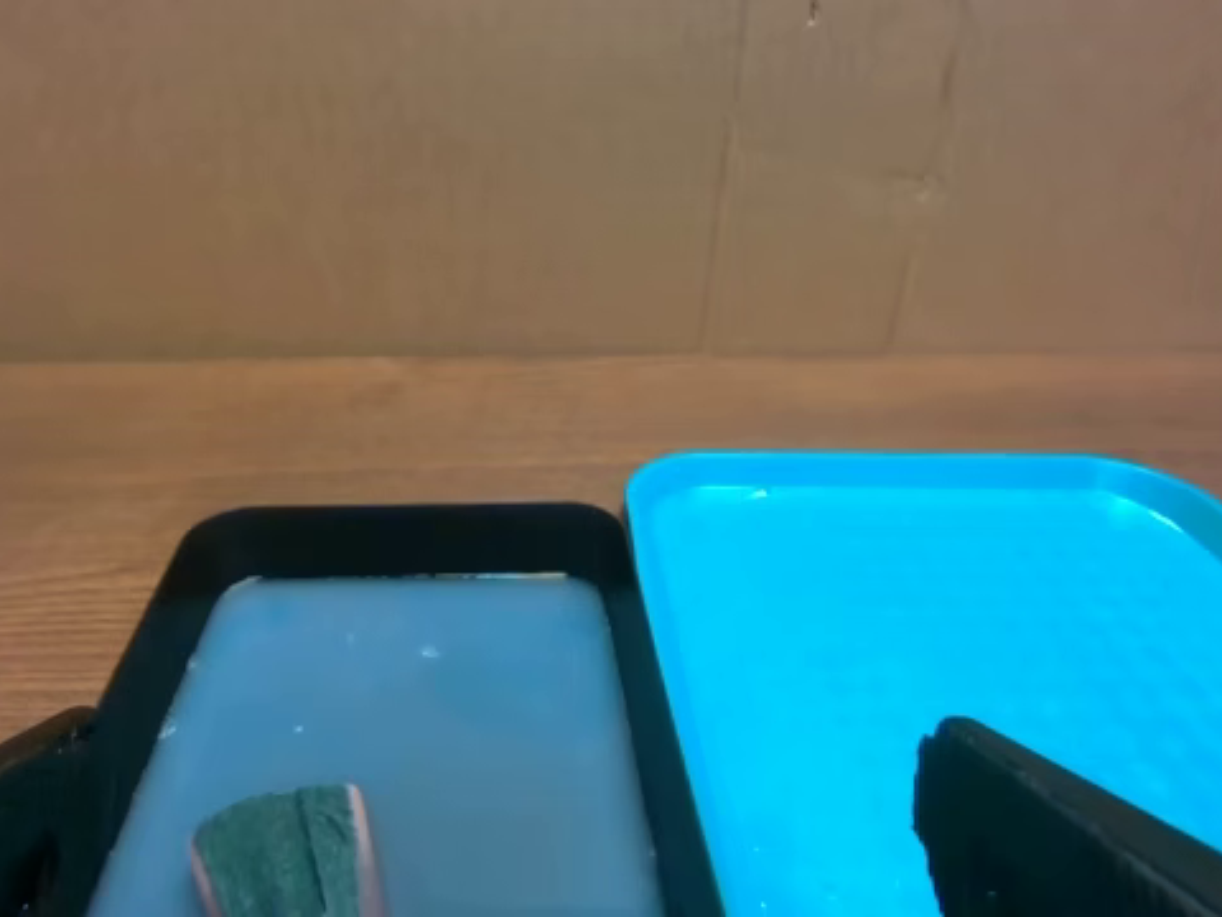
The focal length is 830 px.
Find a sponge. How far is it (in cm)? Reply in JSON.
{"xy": [281, 852], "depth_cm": 23.2}
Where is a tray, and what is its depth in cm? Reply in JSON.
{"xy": [1039, 594], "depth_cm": 37.4}
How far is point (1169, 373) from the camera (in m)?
0.592
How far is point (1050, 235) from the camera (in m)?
0.591
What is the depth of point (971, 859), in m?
0.086
